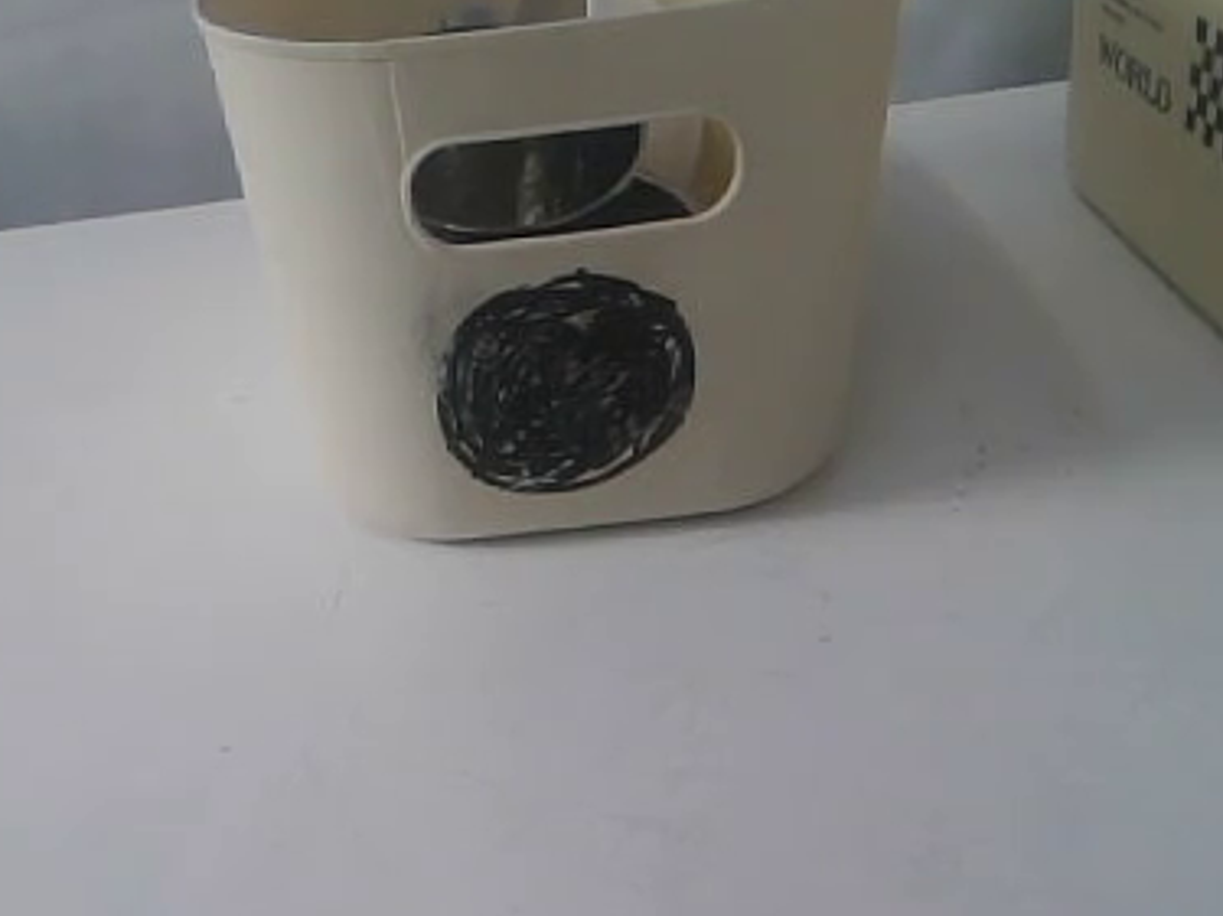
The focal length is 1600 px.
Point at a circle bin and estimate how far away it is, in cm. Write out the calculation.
Position in the image: (598, 369)
Edges: (262, 251), (865, 251)
Size in the image = 865 - 262 = 603 px
Physical size ≈ 14.3 cm
Depth = focal length × physical size / size in the image = 1600 × 14.3 / 603 = 37.9 cm
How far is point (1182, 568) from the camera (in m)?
0.40
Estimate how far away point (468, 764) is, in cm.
36.6
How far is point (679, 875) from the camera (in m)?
0.33
